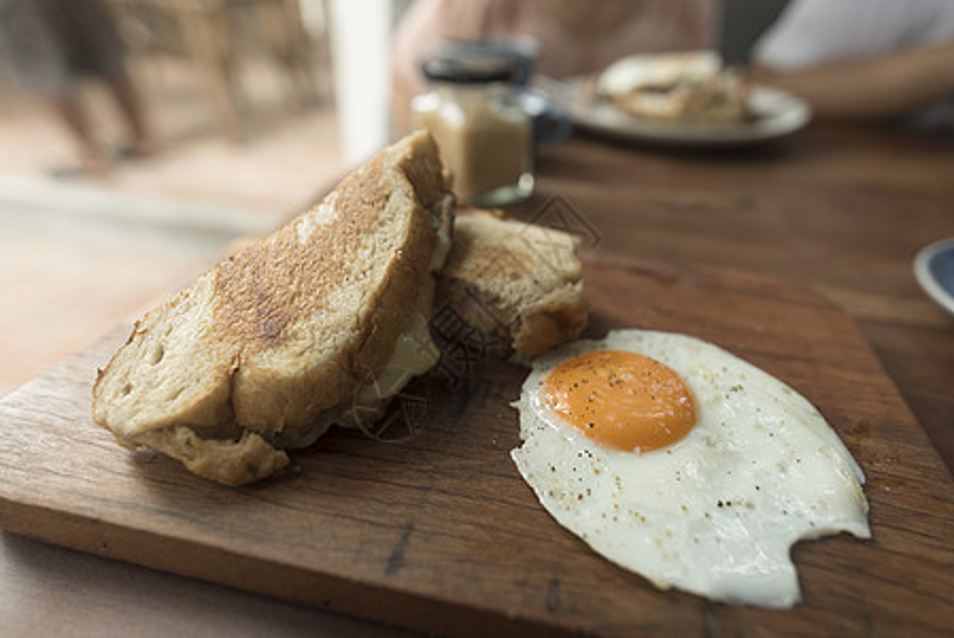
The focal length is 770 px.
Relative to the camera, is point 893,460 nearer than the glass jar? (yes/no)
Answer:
Yes.
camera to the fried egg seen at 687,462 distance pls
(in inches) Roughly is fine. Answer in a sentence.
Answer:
In this image, the depth of the fried egg seen at 687,462 is roughly 9 inches.
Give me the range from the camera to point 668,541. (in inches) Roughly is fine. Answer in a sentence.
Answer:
Judging by eye, point 668,541 is 8 inches from the camera.
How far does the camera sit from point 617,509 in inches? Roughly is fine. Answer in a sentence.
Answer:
The camera depth at point 617,509 is 9 inches.
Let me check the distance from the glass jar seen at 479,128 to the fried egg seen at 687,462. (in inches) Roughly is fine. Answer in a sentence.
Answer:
The estimated distance from the fried egg seen at 687,462 to the glass jar seen at 479,128 is 8 inches.
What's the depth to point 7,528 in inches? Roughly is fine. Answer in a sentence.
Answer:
Seen from the camera, point 7,528 lies at a depth of 9 inches.
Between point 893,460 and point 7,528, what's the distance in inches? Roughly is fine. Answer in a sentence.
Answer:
The distance separating point 893,460 and point 7,528 is roughly 11 inches.
